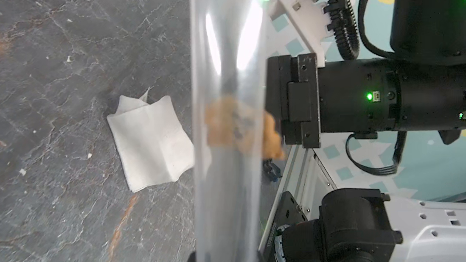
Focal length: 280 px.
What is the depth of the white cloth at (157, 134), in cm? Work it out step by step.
Real size ≈ 6.5 cm
Opposite edges: (117, 148), (181, 127)
Size in pixels = √((181 - 117)² + (148 - 127)²) = 67 px
Distance from the camera = focal length × real size / size in pixels = 280 × 6.5 / 67 = 27.2 cm
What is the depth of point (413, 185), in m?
0.62
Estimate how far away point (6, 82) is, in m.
0.23
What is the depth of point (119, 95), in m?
0.31
